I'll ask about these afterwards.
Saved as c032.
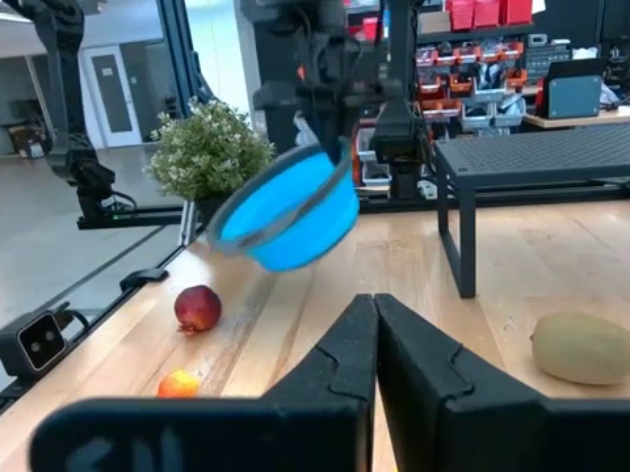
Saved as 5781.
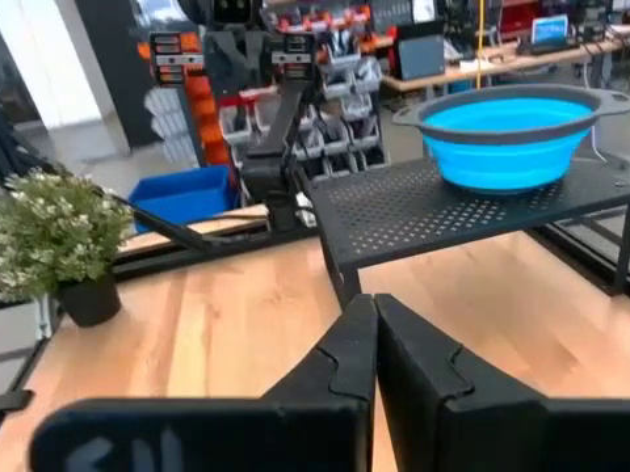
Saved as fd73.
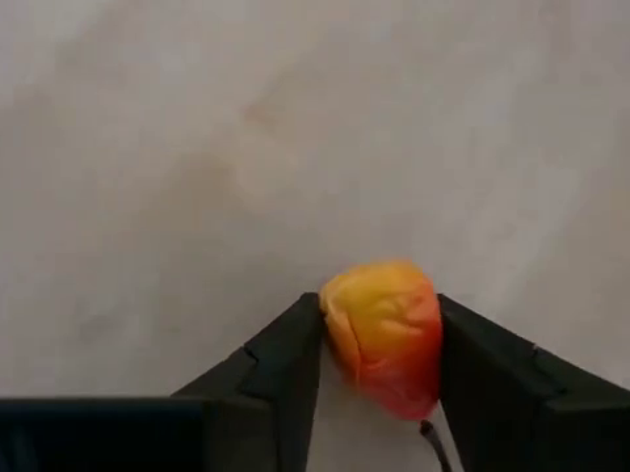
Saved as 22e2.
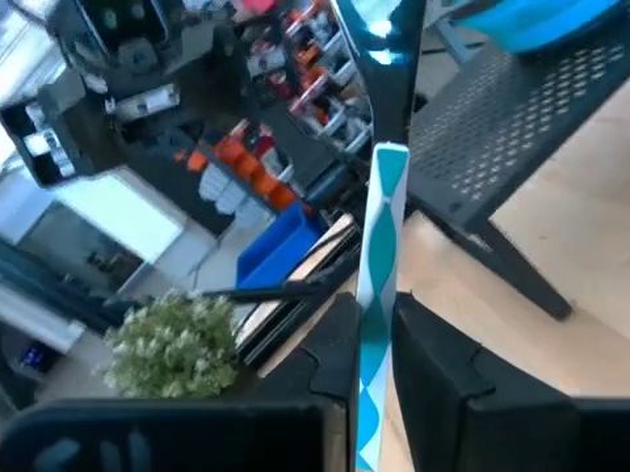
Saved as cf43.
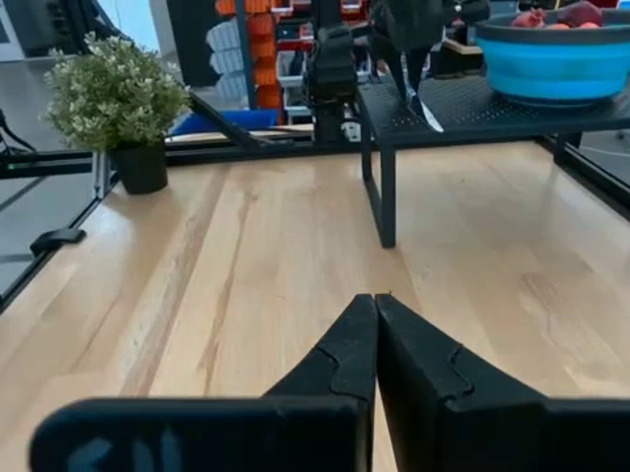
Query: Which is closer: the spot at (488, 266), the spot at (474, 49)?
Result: spot at (488, 266)
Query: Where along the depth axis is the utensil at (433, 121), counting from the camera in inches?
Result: 17.2
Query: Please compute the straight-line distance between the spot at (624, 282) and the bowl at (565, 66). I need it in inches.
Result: 8.7
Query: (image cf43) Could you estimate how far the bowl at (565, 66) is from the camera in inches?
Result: 16.0
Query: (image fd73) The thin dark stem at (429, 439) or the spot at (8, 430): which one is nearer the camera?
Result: spot at (8, 430)
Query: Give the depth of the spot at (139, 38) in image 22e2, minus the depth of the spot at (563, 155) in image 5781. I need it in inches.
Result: -5.2
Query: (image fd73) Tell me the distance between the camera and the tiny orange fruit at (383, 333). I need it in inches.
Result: 3.4
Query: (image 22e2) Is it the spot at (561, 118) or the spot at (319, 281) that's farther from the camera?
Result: spot at (319, 281)
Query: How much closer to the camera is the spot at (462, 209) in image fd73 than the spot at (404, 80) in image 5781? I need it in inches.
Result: 83.1
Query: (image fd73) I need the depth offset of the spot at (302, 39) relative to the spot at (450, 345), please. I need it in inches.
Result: 1.7
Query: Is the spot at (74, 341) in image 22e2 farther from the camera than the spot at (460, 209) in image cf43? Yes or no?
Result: Yes.
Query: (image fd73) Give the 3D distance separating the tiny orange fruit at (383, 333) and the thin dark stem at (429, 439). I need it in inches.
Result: 1.5
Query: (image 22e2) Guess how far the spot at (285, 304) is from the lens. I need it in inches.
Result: 27.1
